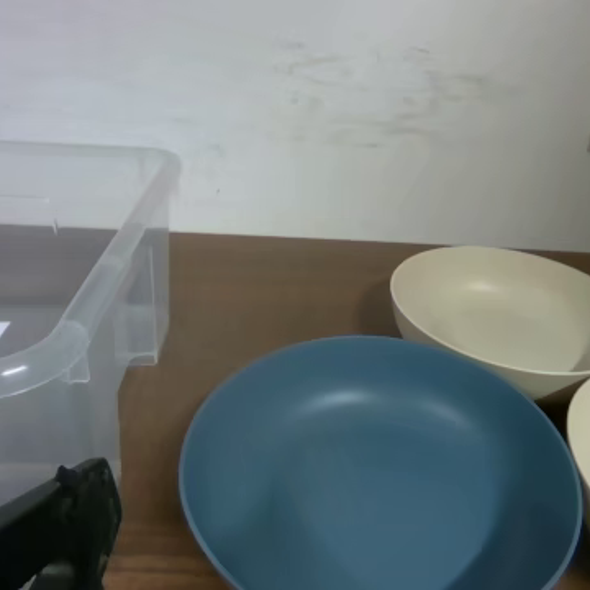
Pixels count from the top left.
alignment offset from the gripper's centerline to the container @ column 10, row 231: 10.9in to the left, 2.1in down
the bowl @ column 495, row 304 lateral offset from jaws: 4.6in to the right
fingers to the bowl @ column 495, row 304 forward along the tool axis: 15.5in
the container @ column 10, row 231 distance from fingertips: 16.4in
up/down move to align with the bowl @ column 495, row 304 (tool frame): 6.0in down
